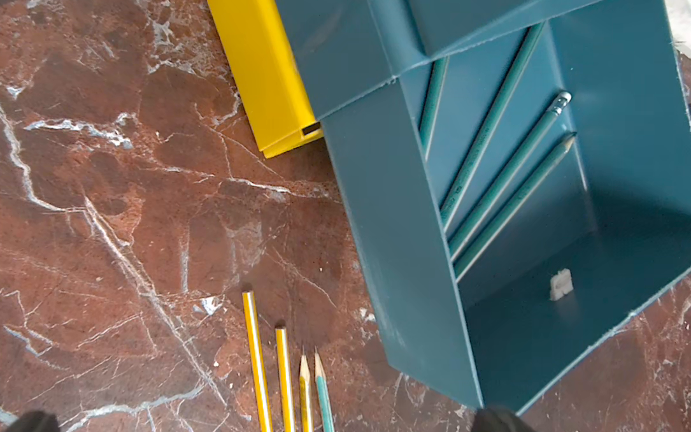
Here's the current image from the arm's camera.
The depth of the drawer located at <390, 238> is 7.5 in.
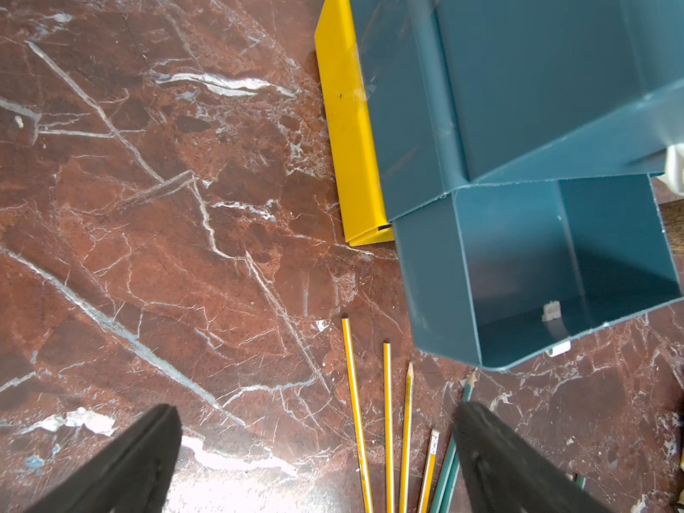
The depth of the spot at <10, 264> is 7.2 in.
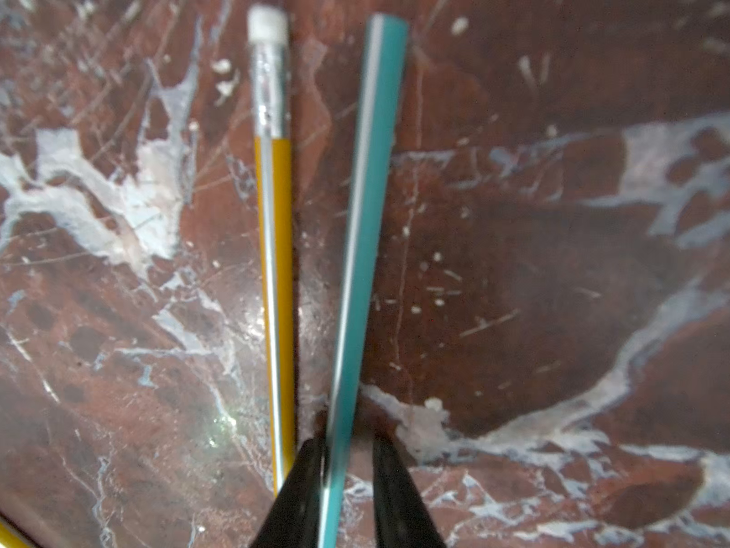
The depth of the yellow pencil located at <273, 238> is 2.7 in.
